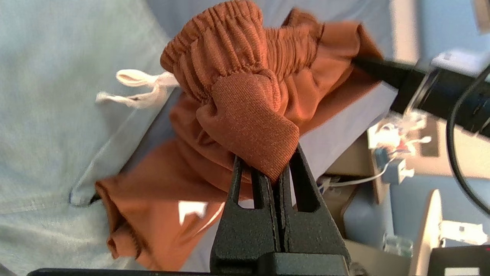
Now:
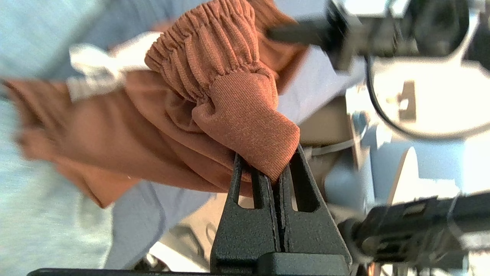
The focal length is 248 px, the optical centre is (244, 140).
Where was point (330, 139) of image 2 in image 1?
[351, 172]
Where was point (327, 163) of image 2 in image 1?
[346, 195]
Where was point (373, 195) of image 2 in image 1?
[393, 232]
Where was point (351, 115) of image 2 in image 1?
[373, 151]
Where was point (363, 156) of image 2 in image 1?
[383, 190]
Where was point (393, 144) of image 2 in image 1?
[414, 178]
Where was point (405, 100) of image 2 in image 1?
[428, 137]
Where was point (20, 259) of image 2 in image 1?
out of view
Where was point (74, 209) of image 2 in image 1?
out of view
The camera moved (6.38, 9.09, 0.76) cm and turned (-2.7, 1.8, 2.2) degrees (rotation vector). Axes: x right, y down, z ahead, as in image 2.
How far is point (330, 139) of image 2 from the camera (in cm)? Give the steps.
Same point in image 1: (351, 172)
Lens distortion: small
With the camera's turn undone = (351, 172) rotated by (2.7, -1.8, -2.2) degrees = (342, 156)
Disparity in y = 156 - 139 = 17 px
Pixels from centre = 156 - 140 = 16 px
Depth = (focal length * move down - pixels from centre * move ahead) / disparity = (248 * 9.09 - 16 * 0.76) / 17 = (2254.32 - 12.16) / 17 = 2242.16 / 17 = 131.9 cm
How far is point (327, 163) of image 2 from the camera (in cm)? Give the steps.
Same point in image 1: (346, 195)
Lens distortion: small
With the camera's turn undone = (346, 195) rotated by (2.7, -1.8, -2.2) degrees = (338, 179)
Disparity in y = 179 - 163 = 16 px
Pixels from centre = 179 - 140 = 39 px
Depth = (focal length * move down - pixels from centre * move ahead) / disparity = (248 * 9.09 - 39 * 0.76) / 16 = (2254.32 - 29.64) / 16 = 2224.68 / 16 = 139.0 cm
